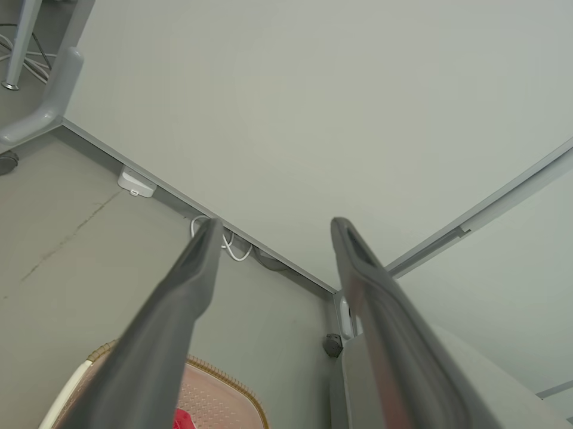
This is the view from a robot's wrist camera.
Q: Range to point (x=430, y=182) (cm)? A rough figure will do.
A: 73
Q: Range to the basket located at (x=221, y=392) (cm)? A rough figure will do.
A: 47
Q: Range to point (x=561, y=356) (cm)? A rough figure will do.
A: 113
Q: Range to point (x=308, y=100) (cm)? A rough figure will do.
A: 63
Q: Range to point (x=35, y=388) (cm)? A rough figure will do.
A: 41
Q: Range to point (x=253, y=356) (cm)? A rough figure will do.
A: 70
